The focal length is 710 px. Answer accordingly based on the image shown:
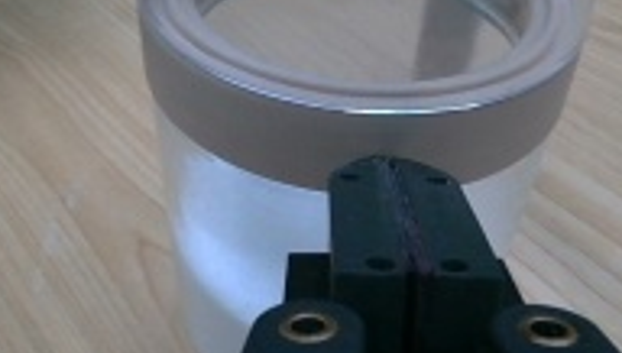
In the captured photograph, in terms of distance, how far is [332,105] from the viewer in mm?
114

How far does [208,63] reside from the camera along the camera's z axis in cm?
12.2

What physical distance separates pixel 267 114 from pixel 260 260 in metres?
0.040

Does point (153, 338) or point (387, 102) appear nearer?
point (387, 102)

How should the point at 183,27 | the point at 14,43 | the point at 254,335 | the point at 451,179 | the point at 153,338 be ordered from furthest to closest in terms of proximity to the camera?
the point at 14,43
the point at 153,338
the point at 183,27
the point at 451,179
the point at 254,335

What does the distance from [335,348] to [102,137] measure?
18.0 cm

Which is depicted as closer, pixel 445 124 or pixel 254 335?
pixel 254 335

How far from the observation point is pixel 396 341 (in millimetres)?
80

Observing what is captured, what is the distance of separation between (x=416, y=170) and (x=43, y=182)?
144 millimetres

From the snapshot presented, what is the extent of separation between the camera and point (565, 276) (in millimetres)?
197

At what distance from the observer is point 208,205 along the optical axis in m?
0.147

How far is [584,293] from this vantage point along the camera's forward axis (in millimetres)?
193

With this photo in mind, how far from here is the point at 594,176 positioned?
229 millimetres

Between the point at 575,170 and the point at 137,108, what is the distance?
14.9 centimetres

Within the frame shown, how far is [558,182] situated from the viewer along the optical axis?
0.226 meters

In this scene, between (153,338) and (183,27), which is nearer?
(183,27)

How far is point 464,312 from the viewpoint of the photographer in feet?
0.255

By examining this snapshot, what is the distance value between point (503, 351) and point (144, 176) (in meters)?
0.167

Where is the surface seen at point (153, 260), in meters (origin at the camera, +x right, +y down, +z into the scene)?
(-0.043, 0.023, 0.195)

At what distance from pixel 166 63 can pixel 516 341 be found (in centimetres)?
8.5

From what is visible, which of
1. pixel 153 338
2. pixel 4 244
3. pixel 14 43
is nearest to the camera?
pixel 153 338

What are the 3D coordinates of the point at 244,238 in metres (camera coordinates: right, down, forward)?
(-0.013, 0.013, 0.145)

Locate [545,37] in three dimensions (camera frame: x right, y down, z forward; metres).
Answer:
(0.042, -0.025, 0.124)
